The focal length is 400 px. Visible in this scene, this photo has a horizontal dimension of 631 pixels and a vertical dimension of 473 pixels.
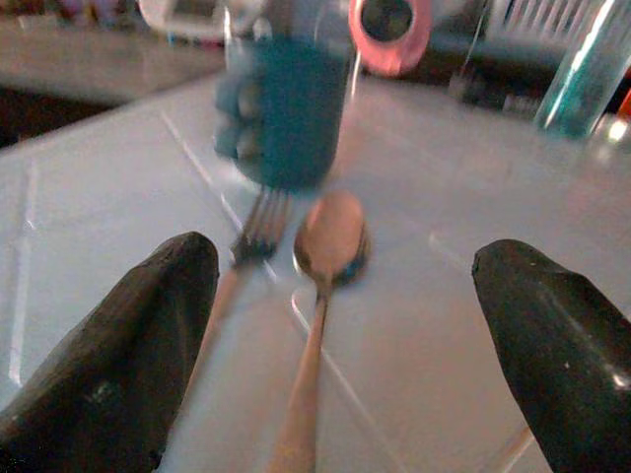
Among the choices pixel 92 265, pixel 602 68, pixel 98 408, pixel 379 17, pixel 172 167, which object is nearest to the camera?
pixel 98 408

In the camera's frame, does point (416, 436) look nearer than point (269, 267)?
Yes

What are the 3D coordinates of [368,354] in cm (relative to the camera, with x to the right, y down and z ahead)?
(2.0, 4.8, 15.4)

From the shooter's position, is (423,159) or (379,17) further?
(379,17)

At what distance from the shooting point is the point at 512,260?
0.281 ft

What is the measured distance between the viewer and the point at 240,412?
0.13 meters

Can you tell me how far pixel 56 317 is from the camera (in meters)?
0.16

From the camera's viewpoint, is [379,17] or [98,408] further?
[379,17]

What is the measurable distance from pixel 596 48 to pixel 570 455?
486mm

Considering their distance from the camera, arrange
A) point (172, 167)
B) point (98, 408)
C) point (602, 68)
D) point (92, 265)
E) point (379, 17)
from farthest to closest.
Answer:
point (379, 17)
point (602, 68)
point (172, 167)
point (92, 265)
point (98, 408)

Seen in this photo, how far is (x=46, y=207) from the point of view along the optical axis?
23.6 centimetres

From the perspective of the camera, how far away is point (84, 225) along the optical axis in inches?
8.84

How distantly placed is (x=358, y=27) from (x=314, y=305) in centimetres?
55.6

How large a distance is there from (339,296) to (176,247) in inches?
4.19

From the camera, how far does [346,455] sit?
0.12 m

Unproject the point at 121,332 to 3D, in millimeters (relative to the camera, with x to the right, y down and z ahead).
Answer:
(-30, 16, 61)

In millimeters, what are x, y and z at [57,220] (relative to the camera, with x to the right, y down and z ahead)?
(-146, -6, 226)

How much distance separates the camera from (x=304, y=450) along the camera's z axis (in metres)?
0.12

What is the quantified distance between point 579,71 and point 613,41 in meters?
0.04

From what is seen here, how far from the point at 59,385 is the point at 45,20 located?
107.6 cm

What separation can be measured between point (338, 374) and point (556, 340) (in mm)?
90

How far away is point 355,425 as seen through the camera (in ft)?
0.42

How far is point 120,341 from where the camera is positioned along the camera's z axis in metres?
0.06
